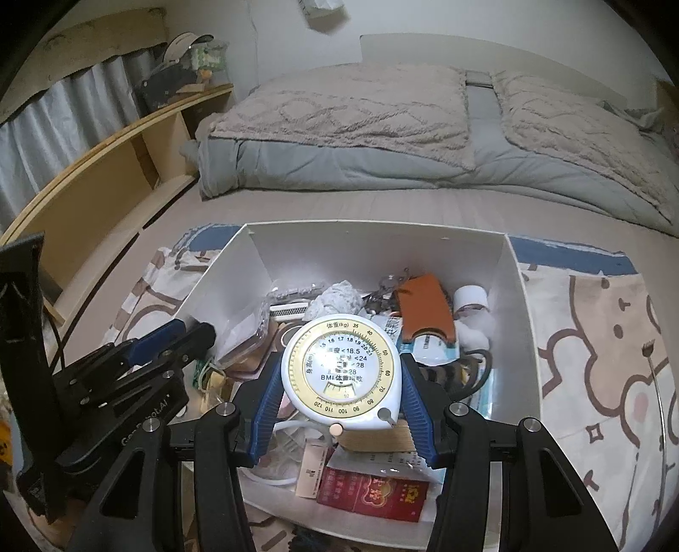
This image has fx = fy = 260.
Please determine how far apart the spot at pixel [402, 260] and the spot at pixel [525, 251] are. (Unit: centimeters)
Around 24.5 centimeters.

So how far away from us is the spot at pixel [245, 376] in this picture (centimeters)?
Close to 24.0 centimeters.

i need the depth for the spot at pixel [397, 442]
(Unit: centimeters)
It's about 17.2 centimeters away.

From this vantage point, how far off is the spot at pixel [402, 260] (centimeters)?
Close to 28.7 centimeters.

distance from camera to the spot at pixel [314, 164] (centimeters)?
It's about 57.5 centimeters away.

depth of the spot at pixel [256, 285] relative to the spot at pixel [202, 433], how much more
(Unit: centimeters)
Roughly 28.8 centimeters farther from the camera.

